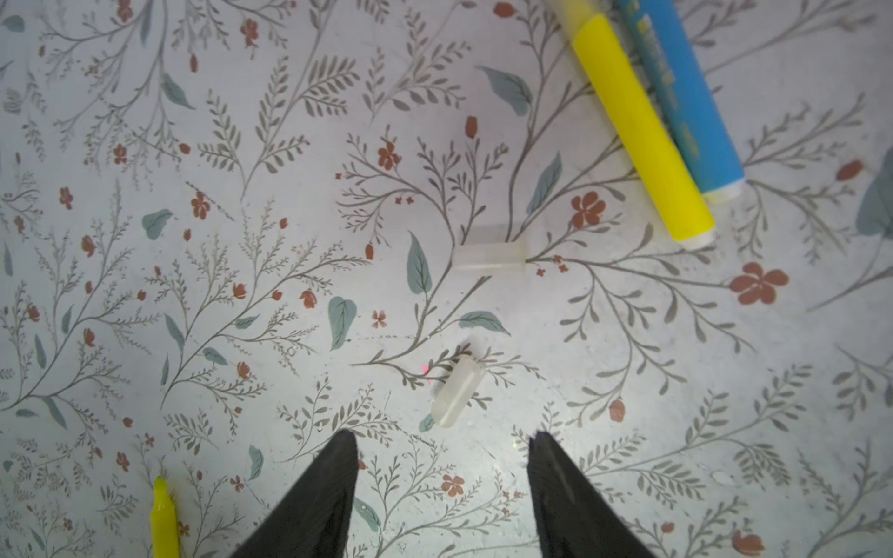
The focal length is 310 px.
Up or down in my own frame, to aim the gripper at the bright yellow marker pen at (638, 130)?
up
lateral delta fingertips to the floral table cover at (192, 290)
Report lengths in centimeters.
left by 18.5
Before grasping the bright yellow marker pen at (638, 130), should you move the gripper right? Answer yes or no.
yes
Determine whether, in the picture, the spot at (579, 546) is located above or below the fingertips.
below
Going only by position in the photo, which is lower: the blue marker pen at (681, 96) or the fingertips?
the fingertips
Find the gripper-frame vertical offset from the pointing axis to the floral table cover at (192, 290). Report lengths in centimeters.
down by 2.4
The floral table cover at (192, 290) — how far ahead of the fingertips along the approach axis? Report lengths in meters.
0.134
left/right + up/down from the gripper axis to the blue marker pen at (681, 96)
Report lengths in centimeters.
right by 9.4, up by 9.1
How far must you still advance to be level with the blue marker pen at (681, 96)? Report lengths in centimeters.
7.9
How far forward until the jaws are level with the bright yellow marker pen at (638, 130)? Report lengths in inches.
3.1
